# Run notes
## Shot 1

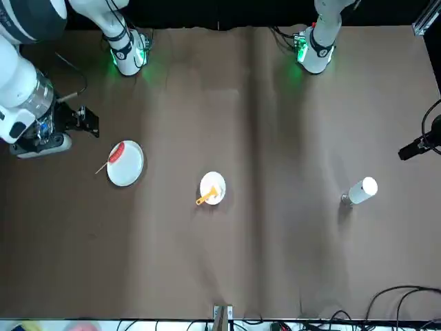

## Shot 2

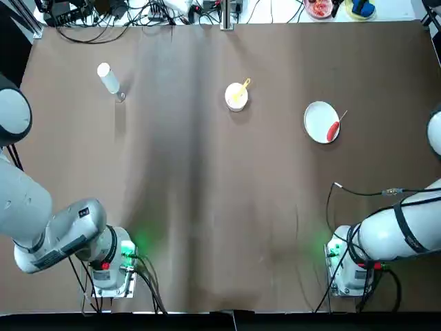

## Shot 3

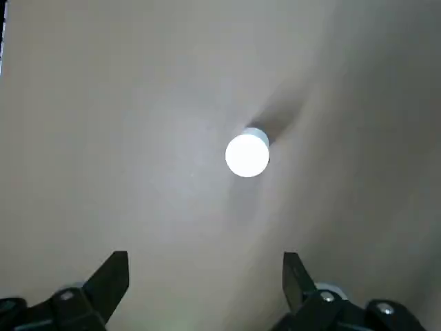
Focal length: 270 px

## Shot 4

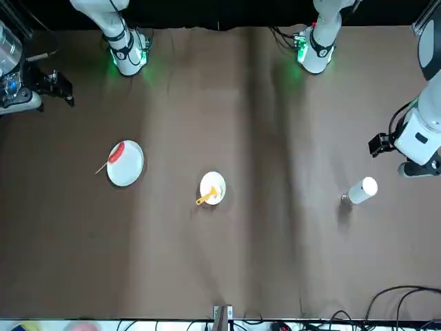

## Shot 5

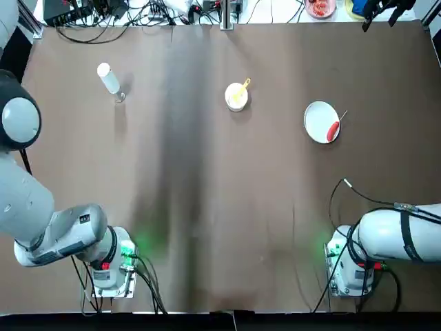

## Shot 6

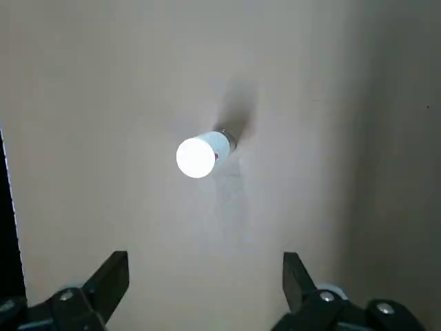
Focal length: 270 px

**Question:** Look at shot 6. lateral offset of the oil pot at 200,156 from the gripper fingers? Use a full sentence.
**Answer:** Taken left-right from the claw, the oil pot at 200,156 is located 1.1 inches to the left.

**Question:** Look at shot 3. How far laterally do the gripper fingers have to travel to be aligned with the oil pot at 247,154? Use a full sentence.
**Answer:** Taken left-right from the claw, the oil pot at 247,154 is located 1.6 inches to the right.

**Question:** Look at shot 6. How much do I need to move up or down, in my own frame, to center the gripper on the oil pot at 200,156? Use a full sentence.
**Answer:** In the end effector frame, the vertical misalignment between the approach axis and the oil pot at 200,156 is 1.5 inches up.

